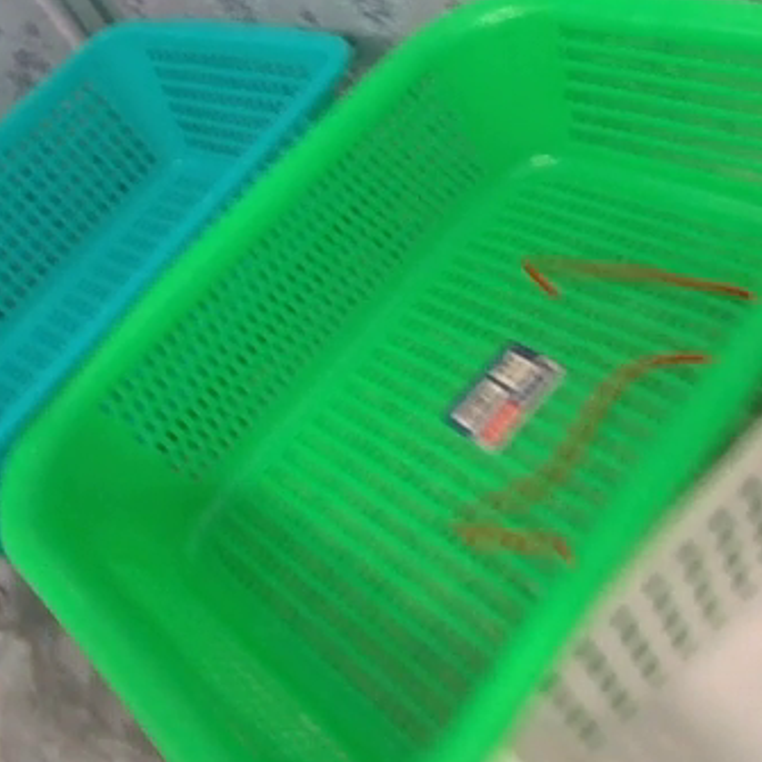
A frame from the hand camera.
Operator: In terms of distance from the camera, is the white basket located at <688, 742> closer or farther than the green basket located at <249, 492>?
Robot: closer
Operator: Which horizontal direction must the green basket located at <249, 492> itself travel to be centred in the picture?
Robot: right
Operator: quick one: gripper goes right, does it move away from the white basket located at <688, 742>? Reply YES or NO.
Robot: NO.
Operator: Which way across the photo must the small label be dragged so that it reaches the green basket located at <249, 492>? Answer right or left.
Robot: left
